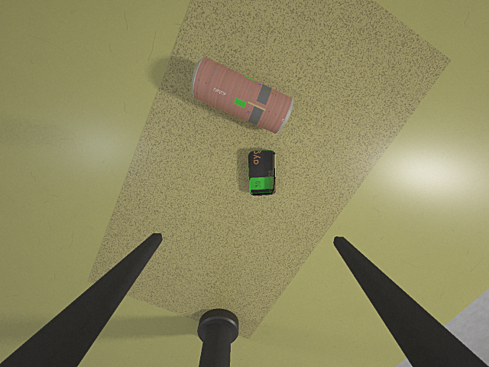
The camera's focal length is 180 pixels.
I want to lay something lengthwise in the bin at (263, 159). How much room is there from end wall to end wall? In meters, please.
0.07
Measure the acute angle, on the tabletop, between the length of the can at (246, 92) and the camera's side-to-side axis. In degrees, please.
22
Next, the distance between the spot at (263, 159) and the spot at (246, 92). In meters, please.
0.11
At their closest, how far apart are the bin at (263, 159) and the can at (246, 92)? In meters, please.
0.03
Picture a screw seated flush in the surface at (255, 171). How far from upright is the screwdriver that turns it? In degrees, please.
0
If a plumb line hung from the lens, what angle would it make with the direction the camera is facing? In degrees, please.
16
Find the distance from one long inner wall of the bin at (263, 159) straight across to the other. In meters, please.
0.04
